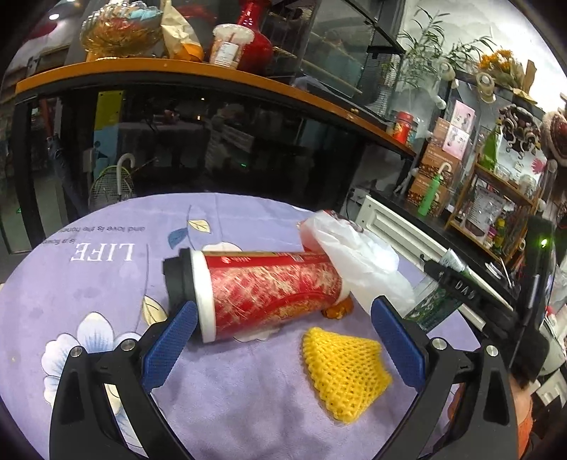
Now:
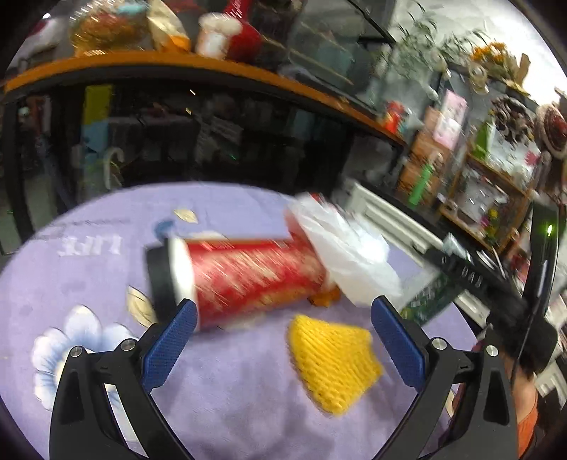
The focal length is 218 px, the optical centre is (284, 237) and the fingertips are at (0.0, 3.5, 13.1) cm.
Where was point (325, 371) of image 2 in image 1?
[336, 381]
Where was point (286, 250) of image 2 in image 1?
[301, 264]
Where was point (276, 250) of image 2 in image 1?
[292, 264]
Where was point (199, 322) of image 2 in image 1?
[216, 333]
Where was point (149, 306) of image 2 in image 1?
[163, 315]
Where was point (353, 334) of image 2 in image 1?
[364, 345]
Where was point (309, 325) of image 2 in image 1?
[322, 336]
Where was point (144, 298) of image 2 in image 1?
[158, 306]
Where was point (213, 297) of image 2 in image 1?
[231, 309]
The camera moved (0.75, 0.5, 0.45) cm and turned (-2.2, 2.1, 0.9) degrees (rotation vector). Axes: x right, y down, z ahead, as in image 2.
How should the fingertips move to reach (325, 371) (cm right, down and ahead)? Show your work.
In image 1: (336, 381)
Lens distortion: too large to triangulate
Depth by eye ≈ 16.4 cm
Right of the camera ≈ 3.6 cm
Down from the camera ≈ 11.9 cm
Offset = (right, down, depth) - fingertips = (3.6, 11.9, 16.4) - (0.0, 3.5, 13.1) = (3.6, 8.4, 3.3) cm
Would closing now pinch that exact spot? no
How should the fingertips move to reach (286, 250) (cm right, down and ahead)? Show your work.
In image 1: (301, 264)
Lens distortion: small
With the camera's turn undone = (301, 264) rotated by (2.2, -2.1, -0.9) degrees = (293, 255)
Shift in x = 293 - 286 = 7 px, too small to triangulate
Depth by eye ≈ 20.5 cm
Right of the camera = (x - centre x) × depth / focal length = (286 - 284) × 20.5 / 218 = 0.2 cm
Down from the camera = (y - centre y) × depth / focal length = (250 - 237) × 20.5 / 218 = 1.2 cm
Offset = (right, down, depth) - fingertips = (0.2, 1.2, 20.5) - (0.0, 3.5, 13.1) = (0.2, -2.3, 7.4) cm
Would closing now pinch that exact spot? no
